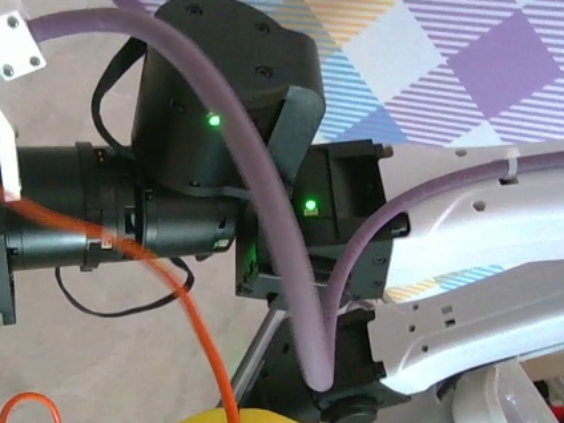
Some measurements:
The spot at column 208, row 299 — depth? Roughly 52 cm.
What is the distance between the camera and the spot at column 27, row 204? Roughly 20 cm from the viewpoint.
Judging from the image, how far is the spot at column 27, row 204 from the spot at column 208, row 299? ~33 cm
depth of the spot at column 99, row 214 The spot at column 99, row 214 sits about 22 cm away.
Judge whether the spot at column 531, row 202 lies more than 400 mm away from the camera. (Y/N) N
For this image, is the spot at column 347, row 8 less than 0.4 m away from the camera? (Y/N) N
